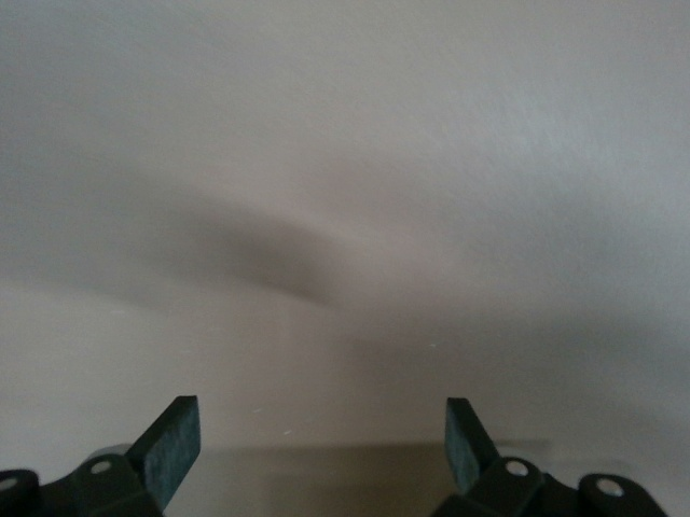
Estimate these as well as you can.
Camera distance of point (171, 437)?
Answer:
0.128 meters.
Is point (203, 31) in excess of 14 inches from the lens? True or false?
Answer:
False.
